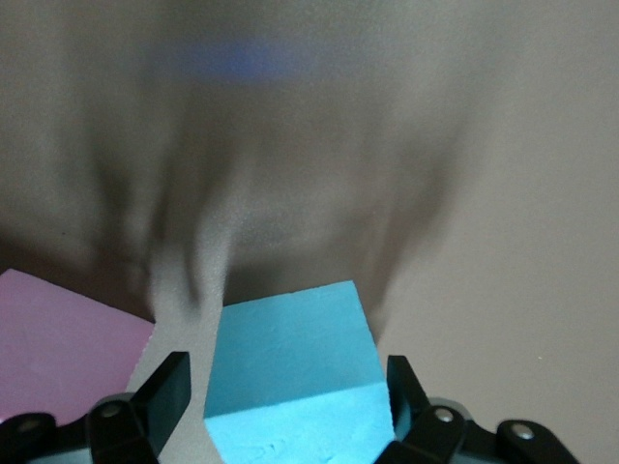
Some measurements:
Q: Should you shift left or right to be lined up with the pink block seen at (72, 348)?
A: left
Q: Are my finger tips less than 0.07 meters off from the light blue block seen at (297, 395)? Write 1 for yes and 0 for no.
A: 1
